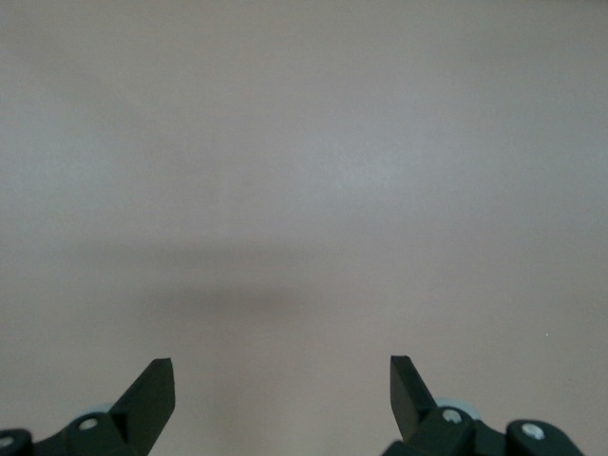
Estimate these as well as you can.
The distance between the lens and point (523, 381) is 25in.
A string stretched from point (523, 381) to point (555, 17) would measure 24in.
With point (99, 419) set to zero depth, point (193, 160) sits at 20in.
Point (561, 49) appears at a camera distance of 23in.
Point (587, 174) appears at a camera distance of 24in.
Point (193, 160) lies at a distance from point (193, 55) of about 7in.
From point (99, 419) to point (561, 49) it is 30in.
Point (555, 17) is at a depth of 23in.
